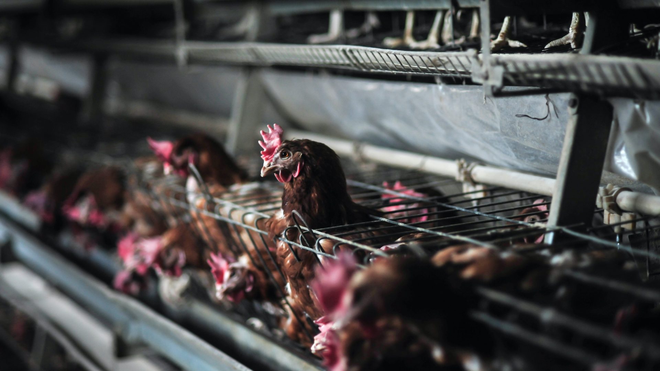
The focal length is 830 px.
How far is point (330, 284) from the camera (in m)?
0.982
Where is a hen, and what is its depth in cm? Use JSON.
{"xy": [307, 209], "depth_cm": 128.7}
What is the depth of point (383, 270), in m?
0.972
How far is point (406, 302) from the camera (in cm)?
96.2
